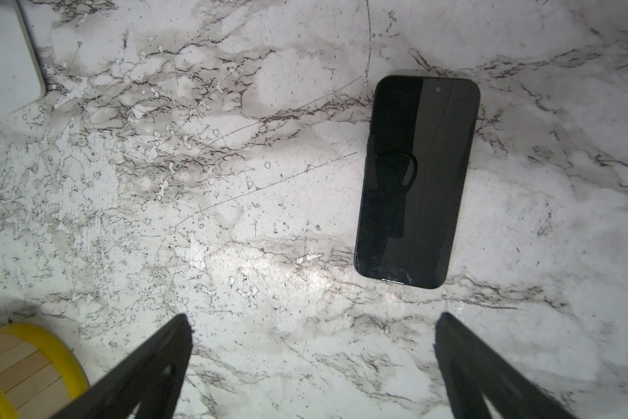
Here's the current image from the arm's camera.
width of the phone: 70 mm.
